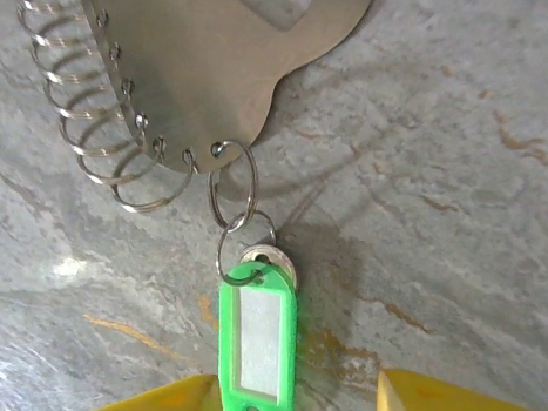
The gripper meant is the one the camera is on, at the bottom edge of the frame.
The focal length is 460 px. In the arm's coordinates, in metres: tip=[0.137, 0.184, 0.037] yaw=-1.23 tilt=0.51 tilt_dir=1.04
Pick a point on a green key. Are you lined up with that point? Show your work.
Green key: at (258, 309)
Where the gripper would land: (332, 353)
Gap right in the picture: about -0.019 m
Gap up in the picture: about 0.011 m
Picture right, in the arm's axes = (cos(yaw), sin(yaw)) = (cos(-1.23), sin(-1.23)) = (0.334, -0.942)
Picture up, in the arm's axes = (-sin(yaw), cos(yaw)) = (0.942, 0.334)
Move = gap right * picture right + gap up * picture up = -0.019 * (0.334, -0.942) + 0.011 * (0.942, 0.334) = (0.004, 0.022) m
New position = tip + move = (0.137, 0.184) + (0.004, 0.022) = (0.141, 0.206) m
Distance to move = sqrt(0.004^2 + 0.022^2) = 0.022 m
Lined up (within 0.02 m)? 0.022 >= 0.02, so no
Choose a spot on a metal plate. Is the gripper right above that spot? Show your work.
Metal plate: at (203, 61)
Where the gripper would land: (332, 353)
Gap right in the picture: about -0.033 m
Gap up in the picture: about 0.077 m
Picture right, in the arm's axes = (cos(yaw), sin(yaw)) = (cos(-1.23), sin(-1.23)) = (0.334, -0.942)
Picture up, in the arm's axes = (-sin(yaw), cos(yaw)) = (0.942, 0.334)
Move = gap right * picture right + gap up * picture up = -0.033 * (0.334, -0.942) + 0.077 * (0.942, 0.334) = (0.062, 0.057) m
New position = tip + move = (0.137, 0.184) + (0.062, 0.057) = (0.199, 0.241) m
Distance to move = sqrt(0.062^2 + 0.057^2) = 0.084 m
Lined up (within 0.02 m)? 0.084 >= 0.02, so no
